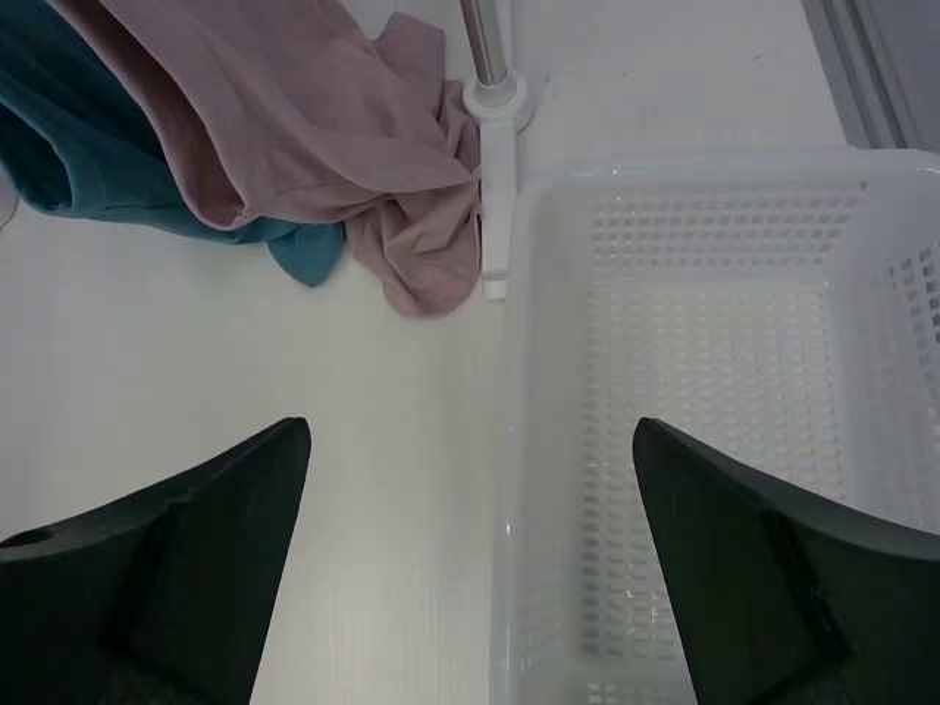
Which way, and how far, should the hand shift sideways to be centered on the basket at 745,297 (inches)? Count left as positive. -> -8.0
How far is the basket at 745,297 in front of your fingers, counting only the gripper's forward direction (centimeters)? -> 22.7
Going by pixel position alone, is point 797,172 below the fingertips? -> no
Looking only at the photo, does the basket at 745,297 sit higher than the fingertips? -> yes
